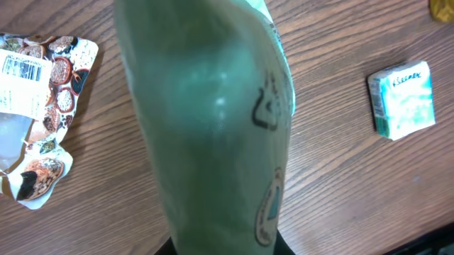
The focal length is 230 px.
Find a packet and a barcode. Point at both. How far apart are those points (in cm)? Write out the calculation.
Packet: at (46, 61), depth ≈ 17.4 cm
Barcode: at (19, 67), depth ≈ 17.0 cm
Difference in the image plane ≈ 1.8 cm
Depth difference = 17.4 - 17.0 = 0.4 cm
Distance = √(difference in the image plane² + depth difference²) = √(1.8² + 0.4²) = 1.8 cm
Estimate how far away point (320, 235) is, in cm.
31.8
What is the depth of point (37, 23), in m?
0.194
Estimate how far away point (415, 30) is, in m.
0.245
